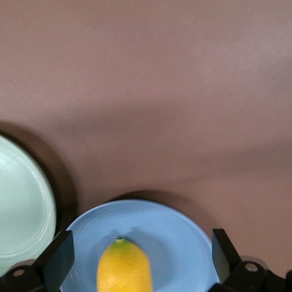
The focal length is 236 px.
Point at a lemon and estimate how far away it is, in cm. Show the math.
Pixel: (125, 266)
Edges: (98, 265), (149, 265)
Span in the image = 149 - 98 = 51 px
True span ≈ 5.7 cm
Distance = focal length * true span / span in the image = 236 * 5.7 / 51 = 26.4 cm
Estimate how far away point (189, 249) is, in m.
0.279
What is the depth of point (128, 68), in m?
0.248
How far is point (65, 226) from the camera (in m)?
0.299
